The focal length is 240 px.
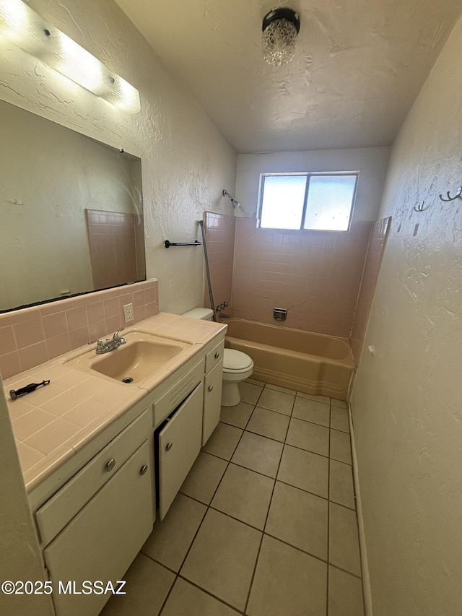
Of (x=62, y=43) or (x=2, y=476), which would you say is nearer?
(x=2, y=476)

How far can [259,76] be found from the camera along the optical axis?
1480mm

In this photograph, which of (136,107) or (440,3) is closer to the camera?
(440,3)

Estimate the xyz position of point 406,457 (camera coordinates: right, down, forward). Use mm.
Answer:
(662, 563, 894)

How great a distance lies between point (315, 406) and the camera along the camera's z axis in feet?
7.21

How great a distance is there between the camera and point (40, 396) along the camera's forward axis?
833 mm

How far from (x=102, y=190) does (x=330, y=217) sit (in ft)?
7.72

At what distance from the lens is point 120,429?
806 millimetres

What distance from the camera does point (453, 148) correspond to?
0.95 m

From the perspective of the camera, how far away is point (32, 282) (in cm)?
101

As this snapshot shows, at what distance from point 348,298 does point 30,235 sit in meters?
2.81

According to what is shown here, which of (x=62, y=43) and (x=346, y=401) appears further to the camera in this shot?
(x=346, y=401)

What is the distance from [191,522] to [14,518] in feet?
3.64

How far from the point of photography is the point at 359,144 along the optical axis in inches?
92.2

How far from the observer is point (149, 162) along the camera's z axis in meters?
1.48

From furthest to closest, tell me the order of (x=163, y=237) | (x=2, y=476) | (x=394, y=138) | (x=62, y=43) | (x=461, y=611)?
(x=394, y=138), (x=163, y=237), (x=62, y=43), (x=461, y=611), (x=2, y=476)

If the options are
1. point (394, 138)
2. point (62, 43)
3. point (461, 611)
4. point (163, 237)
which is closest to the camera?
point (461, 611)

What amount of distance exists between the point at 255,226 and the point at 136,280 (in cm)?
188

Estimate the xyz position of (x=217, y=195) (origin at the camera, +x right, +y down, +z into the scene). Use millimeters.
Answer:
(-138, -1162, 2449)

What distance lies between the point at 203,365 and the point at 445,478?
1.05m

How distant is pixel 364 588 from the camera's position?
3.42ft

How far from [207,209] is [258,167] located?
1.03 metres

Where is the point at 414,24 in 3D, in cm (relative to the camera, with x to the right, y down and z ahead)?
(84, -129, 108)
